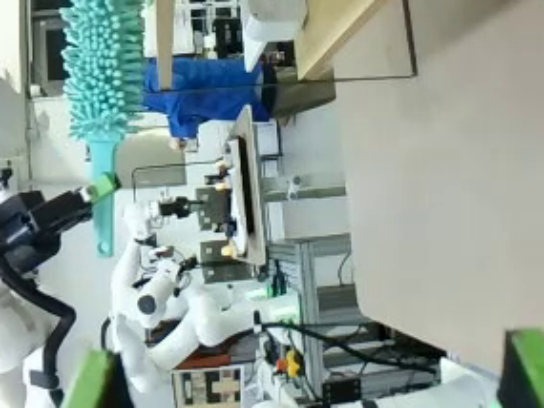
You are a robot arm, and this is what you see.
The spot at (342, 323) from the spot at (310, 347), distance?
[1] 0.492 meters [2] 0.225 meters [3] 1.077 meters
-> 2
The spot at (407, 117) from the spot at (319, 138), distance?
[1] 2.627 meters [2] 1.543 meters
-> 1
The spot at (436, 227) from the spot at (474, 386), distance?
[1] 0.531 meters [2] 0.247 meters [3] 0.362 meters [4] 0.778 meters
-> 3
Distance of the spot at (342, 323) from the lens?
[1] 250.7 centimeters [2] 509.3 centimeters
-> 1
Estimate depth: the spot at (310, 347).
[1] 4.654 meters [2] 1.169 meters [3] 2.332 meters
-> 3
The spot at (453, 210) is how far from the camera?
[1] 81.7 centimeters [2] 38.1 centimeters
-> 1
